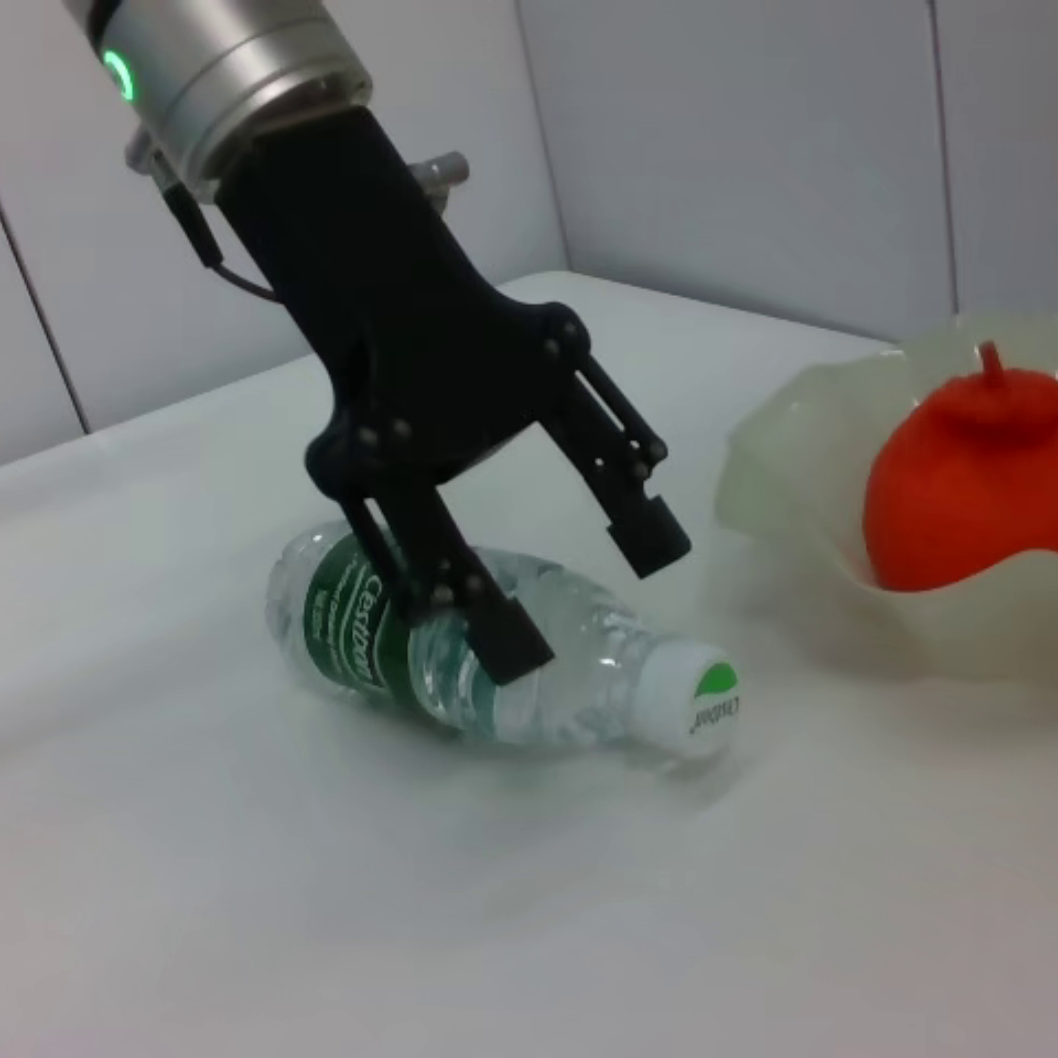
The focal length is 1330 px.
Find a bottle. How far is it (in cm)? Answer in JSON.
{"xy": [622, 682], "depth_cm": 38.5}
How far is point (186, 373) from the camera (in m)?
0.895
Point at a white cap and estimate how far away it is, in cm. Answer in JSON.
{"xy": [686, 695], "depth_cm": 37.1}
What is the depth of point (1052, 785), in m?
0.366
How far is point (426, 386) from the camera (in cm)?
32.4
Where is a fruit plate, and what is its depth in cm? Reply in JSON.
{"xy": [1043, 618], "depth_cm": 36.7}
